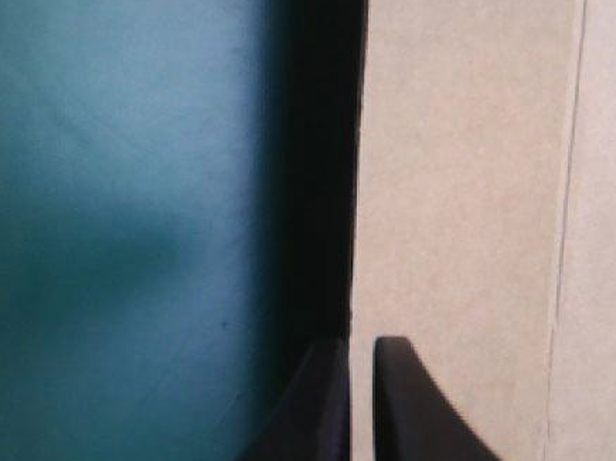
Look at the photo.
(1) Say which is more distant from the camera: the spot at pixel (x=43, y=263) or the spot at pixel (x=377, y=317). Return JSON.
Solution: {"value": "spot at pixel (x=377, y=317)"}
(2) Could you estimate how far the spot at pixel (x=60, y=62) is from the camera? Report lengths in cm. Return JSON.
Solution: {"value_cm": 16.0}
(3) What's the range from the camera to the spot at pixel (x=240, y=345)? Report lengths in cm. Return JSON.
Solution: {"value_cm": 18.8}
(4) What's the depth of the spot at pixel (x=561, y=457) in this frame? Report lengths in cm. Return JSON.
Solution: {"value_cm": 24.3}
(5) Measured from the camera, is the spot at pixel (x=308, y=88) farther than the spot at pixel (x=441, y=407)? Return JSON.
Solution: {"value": true}
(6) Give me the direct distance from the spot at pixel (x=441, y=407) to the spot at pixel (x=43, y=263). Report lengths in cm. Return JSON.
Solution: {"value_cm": 10.8}
